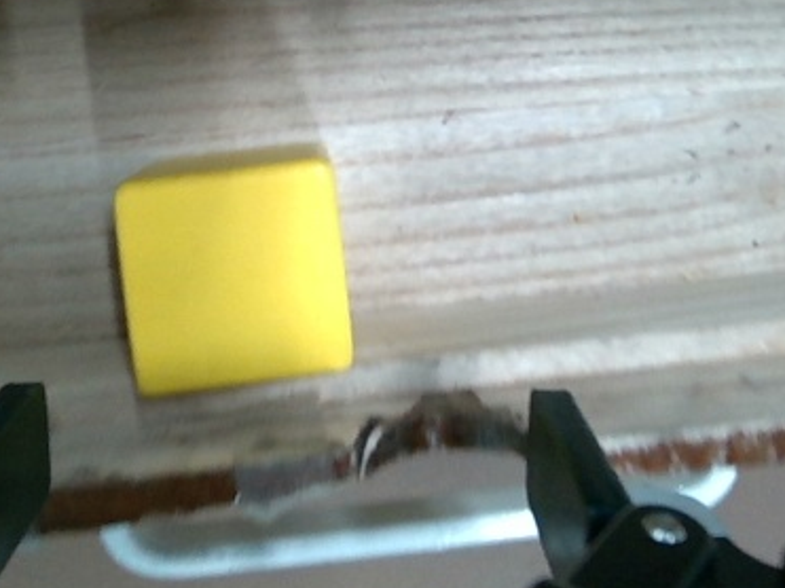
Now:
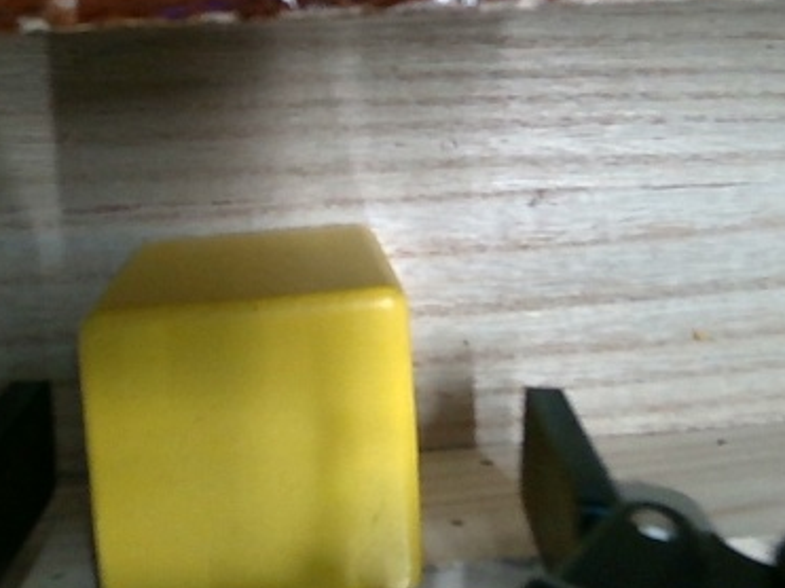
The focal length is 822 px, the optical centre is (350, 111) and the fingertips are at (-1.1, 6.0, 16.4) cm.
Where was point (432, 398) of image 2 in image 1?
[376, 272]
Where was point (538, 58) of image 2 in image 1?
[442, 12]
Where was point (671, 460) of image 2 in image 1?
[556, 308]
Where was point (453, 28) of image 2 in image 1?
out of view
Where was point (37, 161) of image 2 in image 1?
[77, 104]
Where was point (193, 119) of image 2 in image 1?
[189, 68]
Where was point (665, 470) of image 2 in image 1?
[549, 313]
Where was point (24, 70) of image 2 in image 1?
[66, 38]
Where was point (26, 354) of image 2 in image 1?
[75, 247]
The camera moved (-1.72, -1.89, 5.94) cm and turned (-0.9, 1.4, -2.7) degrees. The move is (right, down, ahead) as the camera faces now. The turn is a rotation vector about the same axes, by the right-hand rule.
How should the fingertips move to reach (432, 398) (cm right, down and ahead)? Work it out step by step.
Same point in image 1: (376, 272)
Lens distortion: small
With the camera's turn undone = (376, 272) rotated by (0.9, -1.4, 2.7) degrees = (349, 259)
Shift in y = 259 - 398 = -139 px
Pixels from centre = 259 - 111 = 148 px
Depth = (focal length · move down - pixels from centre · move ahead) / shift = (822 · (-1.89) - 148 · 5.94) / (-139) = (-1553.58 - 879.12) / (-139) = -2432.7 / (-139) = 17.5 cm
Right of the camera = (x - centre x) · depth / focal length = (432 - 350) · 17.5 / 822 = 1.7 cm
Down from the camera = (y - centre y) · depth / focal length = (398 - 111) · 17.5 / 822 = 6.1 cm
From the fingertips = (right, down, depth) - fingertips = (1.7, 6.1, 17.5) - (-1.1, 6.0, 16.4) = (2.8, 0.1, 1.1) cm
Between the fingers? maybe
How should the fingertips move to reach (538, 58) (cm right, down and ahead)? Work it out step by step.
Same point in image 1: (442, 12)
Lens distortion: small
With the camera's turn undone = (442, 12) rotated by (0.9, -1.4, 2.7) degrees = (427, 3)
Shift in x = 427 - 538 = -111 px
Pixels from centre = 427 - 350 = 77 px
Depth = (focal length · move right - pixels from centre · move ahead) / shift = (822 · (-1.72) - 77 · 5.94) / (-111) = (-1413.84 - 457.38) / (-111) = -1871.22 / (-111) = 16.9 cm
Right of the camera = (x - centre x) · depth / focal length = (538 - 350) · 16.9 / 822 = 3.9 cm
Down from the camera = (y - centre y) · depth / focal length = (58 - 111) · 16.9 / 822 = -1.1 cm
From the fingertips = (right, down, depth) - fingertips = (3.9, -1.1, 16.9) - (-1.1, 6.0, 16.4) = (5.0, -7.1, 0.5) cm
Between the fingers? no
